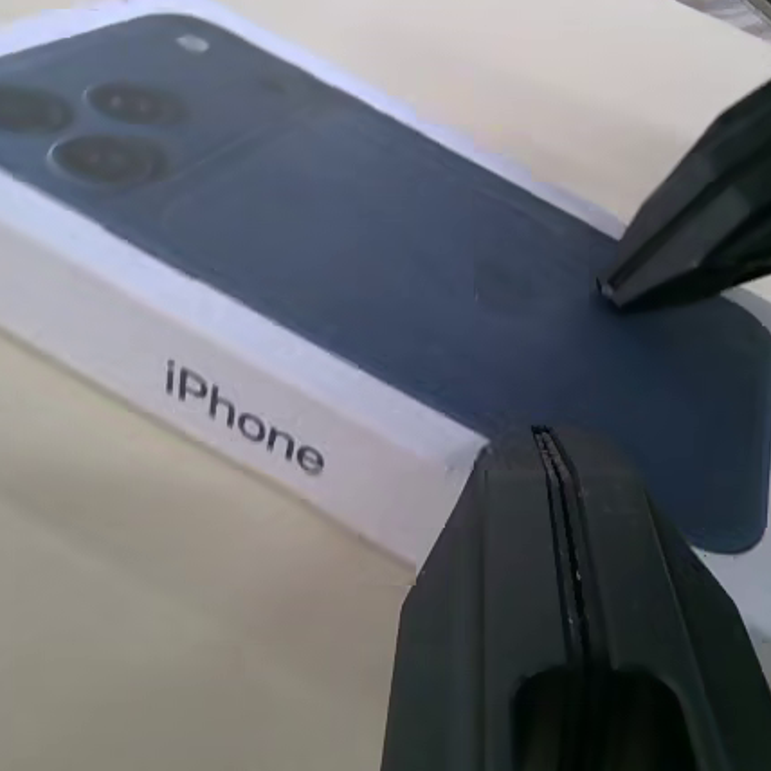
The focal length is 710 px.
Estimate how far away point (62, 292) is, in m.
0.113
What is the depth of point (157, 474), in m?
0.115
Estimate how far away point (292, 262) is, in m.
0.122
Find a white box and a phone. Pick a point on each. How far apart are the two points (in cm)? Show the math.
White box: at (362, 451), depth ≈ 10.6 cm
Phone: at (208, 150), depth ≈ 13.8 cm
Difference in the image plane ≈ 6.6 cm
Depth difference = 13.8 - 10.6 = 3.2 cm
Straight-line distance = sqrt(difference in the image plane^2 + depth difference^2) = sqrt(6.6^2 + 3.2^2) = 7.3 cm
